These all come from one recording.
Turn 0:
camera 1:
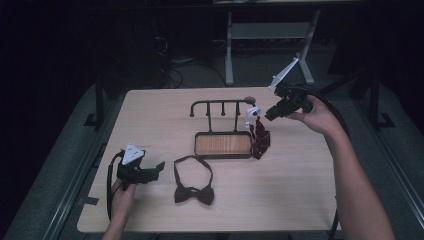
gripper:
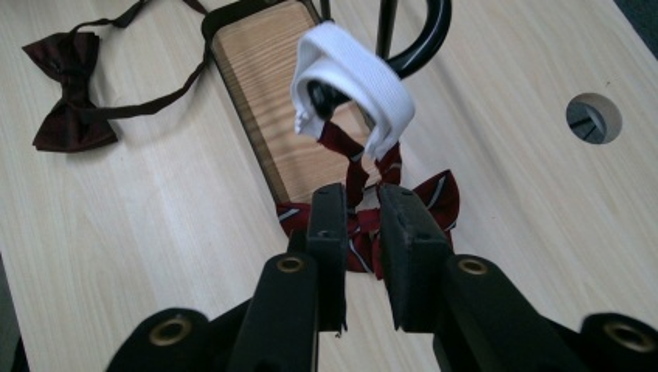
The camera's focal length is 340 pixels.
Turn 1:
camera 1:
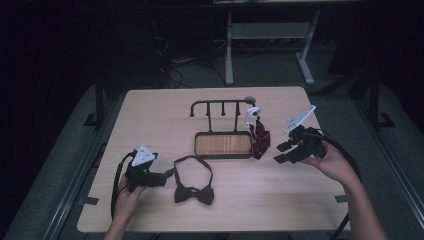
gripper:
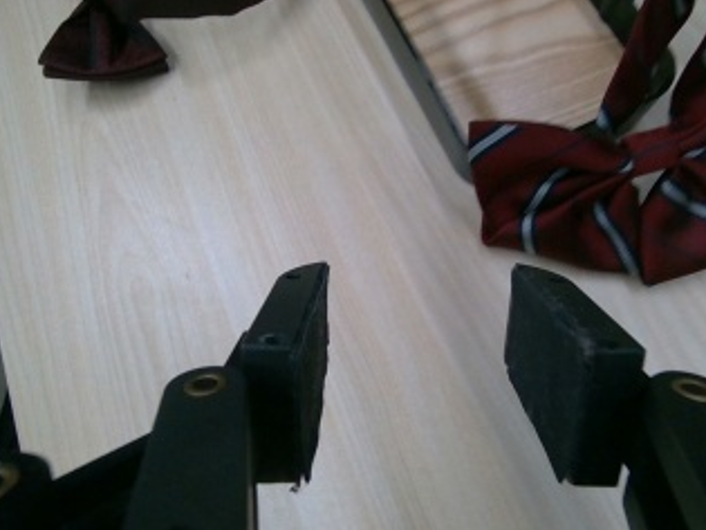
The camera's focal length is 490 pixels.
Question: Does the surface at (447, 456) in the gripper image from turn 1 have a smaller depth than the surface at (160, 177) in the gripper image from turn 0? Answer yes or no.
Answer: yes

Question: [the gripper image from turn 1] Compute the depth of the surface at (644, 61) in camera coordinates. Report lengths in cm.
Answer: 16cm

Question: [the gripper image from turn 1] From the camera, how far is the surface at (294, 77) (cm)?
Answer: 25cm

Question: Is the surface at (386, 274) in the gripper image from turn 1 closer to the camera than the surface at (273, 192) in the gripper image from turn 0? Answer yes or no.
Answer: yes

